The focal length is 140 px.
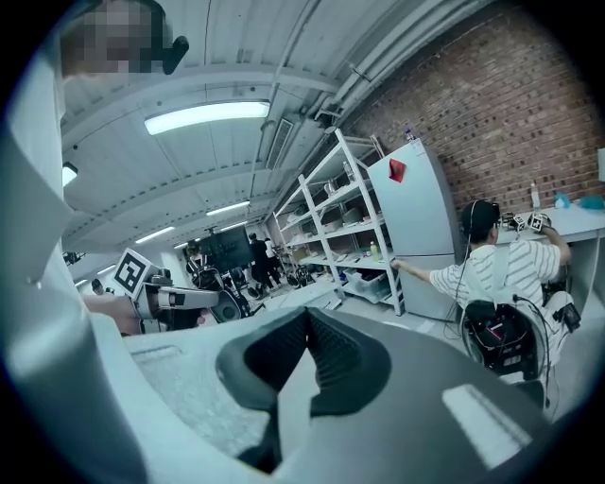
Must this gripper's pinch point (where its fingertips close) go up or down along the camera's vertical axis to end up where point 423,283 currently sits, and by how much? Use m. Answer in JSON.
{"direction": "down", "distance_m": 0.336}

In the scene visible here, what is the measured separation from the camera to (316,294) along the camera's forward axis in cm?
184.1

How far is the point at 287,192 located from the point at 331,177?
2.39 m

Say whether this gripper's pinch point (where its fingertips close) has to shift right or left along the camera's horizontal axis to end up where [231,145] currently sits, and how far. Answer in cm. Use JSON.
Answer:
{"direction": "left", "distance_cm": 122.6}

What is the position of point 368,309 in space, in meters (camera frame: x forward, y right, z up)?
(1.633, 0.830, -0.911)

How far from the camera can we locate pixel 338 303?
76.13 inches

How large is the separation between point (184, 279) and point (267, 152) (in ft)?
19.22

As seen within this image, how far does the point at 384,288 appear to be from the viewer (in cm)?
144.3

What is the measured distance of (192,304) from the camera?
183mm

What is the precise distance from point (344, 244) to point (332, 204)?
0.90 m

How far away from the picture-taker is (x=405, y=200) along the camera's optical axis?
972 mm

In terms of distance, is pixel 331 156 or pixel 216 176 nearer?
pixel 331 156

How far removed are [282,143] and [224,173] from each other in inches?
52.78

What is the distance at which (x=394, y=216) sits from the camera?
3.601 feet

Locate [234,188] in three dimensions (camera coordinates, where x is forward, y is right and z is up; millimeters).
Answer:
(3614, -1917, 1405)

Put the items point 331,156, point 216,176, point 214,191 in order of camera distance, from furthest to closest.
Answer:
point 214,191
point 216,176
point 331,156

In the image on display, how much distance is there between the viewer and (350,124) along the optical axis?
170.5 cm

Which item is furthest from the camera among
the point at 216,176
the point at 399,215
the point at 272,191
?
the point at 272,191

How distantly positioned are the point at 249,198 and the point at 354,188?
4.19 m

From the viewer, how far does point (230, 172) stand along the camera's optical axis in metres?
2.53

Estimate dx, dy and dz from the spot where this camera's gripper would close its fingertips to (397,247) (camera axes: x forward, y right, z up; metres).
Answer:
(1.058, 0.864, -0.022)

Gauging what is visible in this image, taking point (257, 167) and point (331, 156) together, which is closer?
point (331, 156)

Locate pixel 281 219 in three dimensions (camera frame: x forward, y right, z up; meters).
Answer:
(4.466, -0.719, 0.614)

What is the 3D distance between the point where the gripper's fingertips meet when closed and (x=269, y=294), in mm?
3745

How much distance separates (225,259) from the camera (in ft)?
7.87

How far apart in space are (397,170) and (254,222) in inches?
210.07

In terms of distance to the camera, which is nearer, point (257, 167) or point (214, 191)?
point (257, 167)
